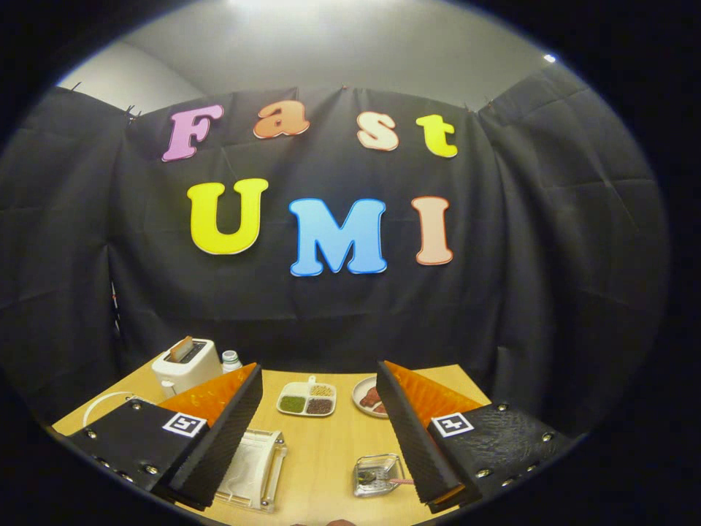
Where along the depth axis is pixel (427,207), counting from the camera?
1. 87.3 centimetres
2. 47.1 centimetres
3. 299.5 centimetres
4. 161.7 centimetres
1. 87.3 centimetres
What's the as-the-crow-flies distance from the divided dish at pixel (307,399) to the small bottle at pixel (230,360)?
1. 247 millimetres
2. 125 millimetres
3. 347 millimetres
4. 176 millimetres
1. 247 millimetres
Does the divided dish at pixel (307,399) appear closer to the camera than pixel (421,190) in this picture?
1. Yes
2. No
1. Yes
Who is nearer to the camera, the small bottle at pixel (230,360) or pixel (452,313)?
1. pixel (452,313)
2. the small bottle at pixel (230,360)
2. the small bottle at pixel (230,360)
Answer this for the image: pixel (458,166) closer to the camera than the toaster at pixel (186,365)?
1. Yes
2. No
2. No
